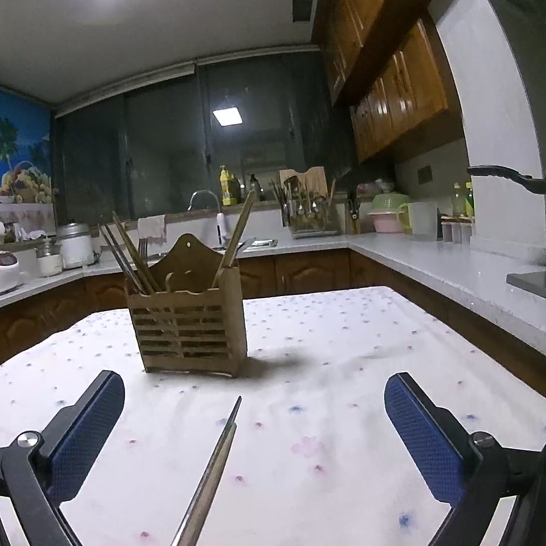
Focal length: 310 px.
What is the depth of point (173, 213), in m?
2.166
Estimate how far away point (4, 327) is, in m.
0.976
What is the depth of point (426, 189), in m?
1.520
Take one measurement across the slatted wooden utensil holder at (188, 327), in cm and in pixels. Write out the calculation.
Actual size ≈ 18.5 cm
Edges: (179, 239), (192, 370)
Apparent size = sqrt((192 - 179)^2 + (370 - 239)^2) = 132 px
